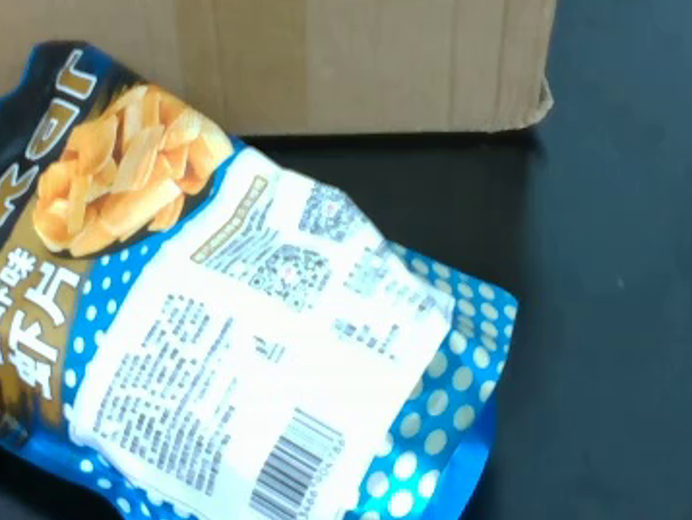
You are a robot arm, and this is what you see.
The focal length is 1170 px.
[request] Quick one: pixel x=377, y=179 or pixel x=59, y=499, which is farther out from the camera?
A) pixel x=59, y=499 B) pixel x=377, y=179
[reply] B
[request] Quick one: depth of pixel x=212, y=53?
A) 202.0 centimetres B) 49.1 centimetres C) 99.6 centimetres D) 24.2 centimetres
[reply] B
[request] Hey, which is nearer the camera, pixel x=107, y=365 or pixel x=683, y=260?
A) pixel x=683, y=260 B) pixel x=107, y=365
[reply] B
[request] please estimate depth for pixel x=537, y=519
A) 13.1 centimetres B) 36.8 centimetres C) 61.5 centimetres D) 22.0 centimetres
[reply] B
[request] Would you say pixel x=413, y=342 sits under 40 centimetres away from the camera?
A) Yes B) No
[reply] A
